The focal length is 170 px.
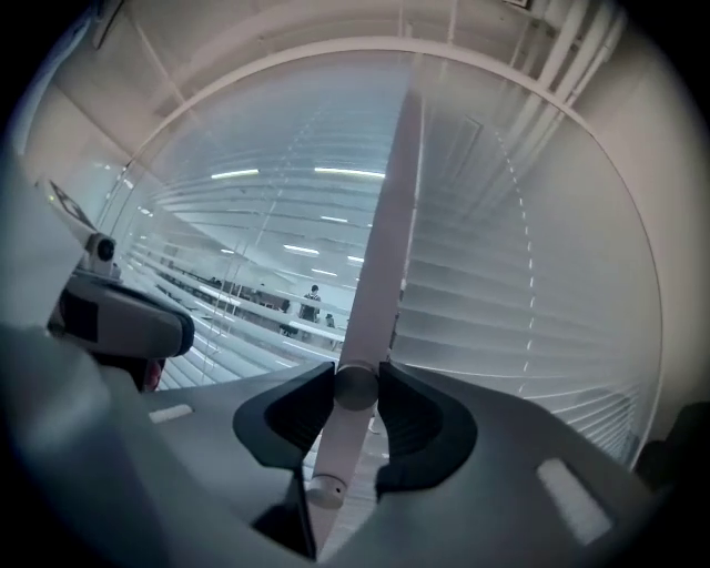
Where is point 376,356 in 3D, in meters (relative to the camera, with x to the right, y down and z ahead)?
(0.015, 0.055, 0.116)

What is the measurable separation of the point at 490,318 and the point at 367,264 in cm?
13.4

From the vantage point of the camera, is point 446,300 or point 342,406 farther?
point 446,300

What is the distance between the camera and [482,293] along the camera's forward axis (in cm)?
14.4

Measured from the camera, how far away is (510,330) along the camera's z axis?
13.4 cm

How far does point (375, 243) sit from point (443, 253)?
8.3 cm

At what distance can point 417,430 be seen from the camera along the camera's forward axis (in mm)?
64

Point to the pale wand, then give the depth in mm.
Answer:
[382,244], 134 mm

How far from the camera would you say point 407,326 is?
5.54 inches

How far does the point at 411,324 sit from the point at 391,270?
53 millimetres

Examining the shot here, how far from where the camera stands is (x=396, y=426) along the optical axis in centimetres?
8.2

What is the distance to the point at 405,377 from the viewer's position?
83mm

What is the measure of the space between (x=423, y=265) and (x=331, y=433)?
0.17 m

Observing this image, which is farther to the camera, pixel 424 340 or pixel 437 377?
pixel 424 340

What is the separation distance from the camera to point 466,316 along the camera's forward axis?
0.14 meters

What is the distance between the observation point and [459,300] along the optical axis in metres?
0.14

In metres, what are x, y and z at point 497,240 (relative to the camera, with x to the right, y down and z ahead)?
(0.162, -0.047, 0.157)

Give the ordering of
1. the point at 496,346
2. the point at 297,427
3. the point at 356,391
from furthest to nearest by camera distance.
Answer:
the point at 496,346 > the point at 356,391 > the point at 297,427
